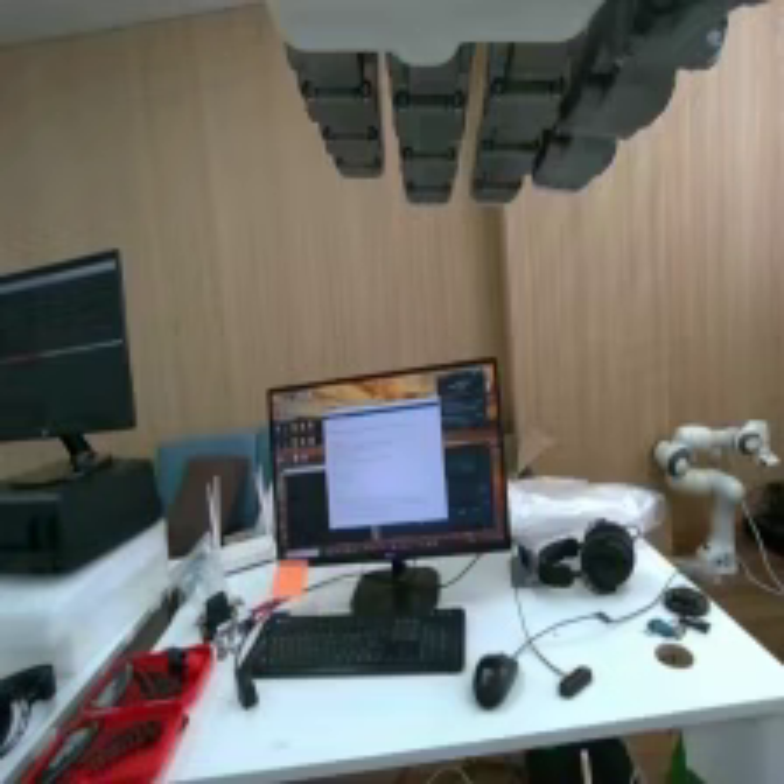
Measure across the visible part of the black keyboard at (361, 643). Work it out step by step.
Real size ~ 41.4 cm
Edge pixels: (256, 646), (463, 641)
Size in the image = sqrt((463 - 256)**2 + (646 - 641)**2) = 207 px
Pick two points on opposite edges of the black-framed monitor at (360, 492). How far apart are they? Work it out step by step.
Real size ~ 51.3 cm
Edge pixels: (278, 499), (505, 481)
Size in the image = sqrt((505 - 278)**2 + (499 - 481)**2) = 228 px
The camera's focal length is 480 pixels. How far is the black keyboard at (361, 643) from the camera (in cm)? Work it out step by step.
Distance from the camera = focal length * real size / size in the image = 480 * 41.4 / 207 = 96.0 cm
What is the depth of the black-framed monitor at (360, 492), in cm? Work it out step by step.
Distance from the camera = focal length * real size / size in the image = 480 * 51.3 / 228 = 108.0 cm
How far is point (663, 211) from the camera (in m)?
2.447
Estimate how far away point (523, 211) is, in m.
2.428
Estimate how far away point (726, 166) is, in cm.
244.5
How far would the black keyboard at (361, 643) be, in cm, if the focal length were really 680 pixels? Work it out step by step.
Distance from the camera = focal length * real size / size in the image = 680 * 41.4 / 207 = 136.0 cm
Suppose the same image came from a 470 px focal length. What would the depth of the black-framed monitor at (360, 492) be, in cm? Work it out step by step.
Distance from the camera = focal length * real size / size in the image = 470 * 51.3 / 228 = 105.8 cm
